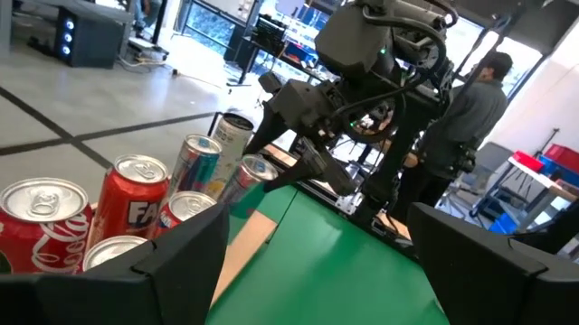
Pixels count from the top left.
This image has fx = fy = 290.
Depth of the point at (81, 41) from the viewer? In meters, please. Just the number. 2.85
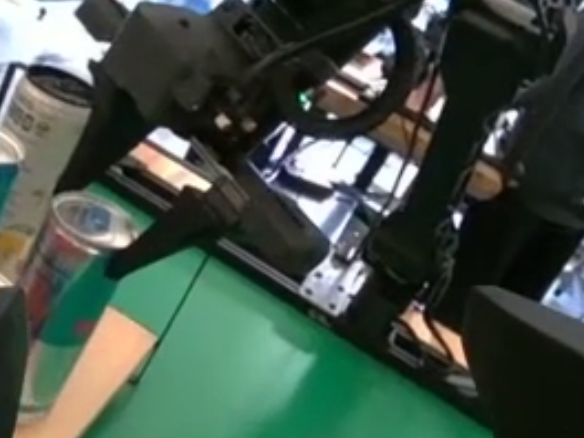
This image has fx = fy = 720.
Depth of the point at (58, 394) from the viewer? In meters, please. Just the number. 0.44
